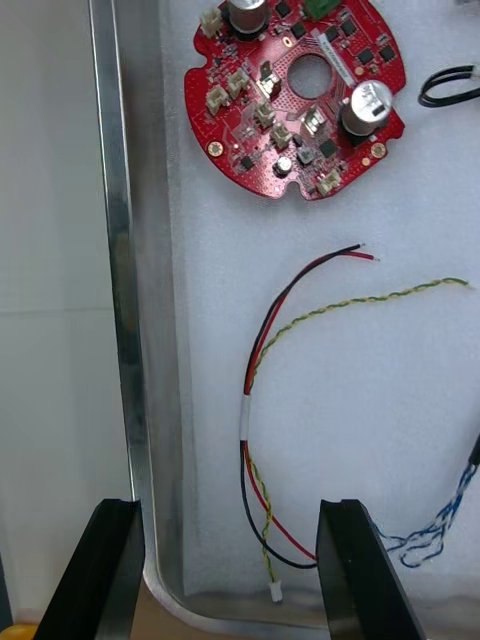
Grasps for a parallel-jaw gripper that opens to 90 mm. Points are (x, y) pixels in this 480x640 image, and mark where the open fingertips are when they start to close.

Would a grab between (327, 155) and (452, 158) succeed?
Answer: No

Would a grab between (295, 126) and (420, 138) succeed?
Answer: Yes

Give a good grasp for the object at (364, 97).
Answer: [[323, 86], [396, 148]]

